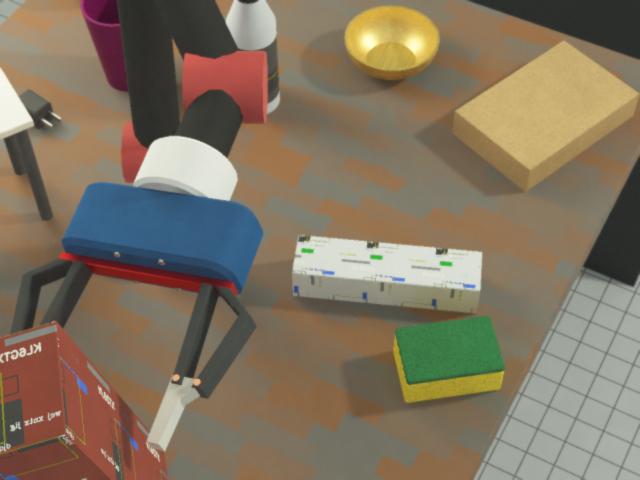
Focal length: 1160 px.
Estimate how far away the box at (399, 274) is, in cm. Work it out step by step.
Real span ≈ 17.6 cm
Edges: (293, 265), (480, 282)
Apparent span = √((480 − 293)² + (282 − 265)²) = 188 px
Distance = focal length × real span / apparent span = 1160 × 17.6 / 188 = 108.6 cm
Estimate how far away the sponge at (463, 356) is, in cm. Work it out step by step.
Real span ≈ 9.3 cm
Edges: (397, 366), (500, 351)
Apparent span = √((500 − 397)² + (366 − 351)²) = 104 px
Distance = focal length × real span / apparent span = 1160 × 9.3 / 104 = 103.7 cm
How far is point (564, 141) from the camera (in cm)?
119.7
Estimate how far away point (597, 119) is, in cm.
121.6
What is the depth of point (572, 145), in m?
1.21
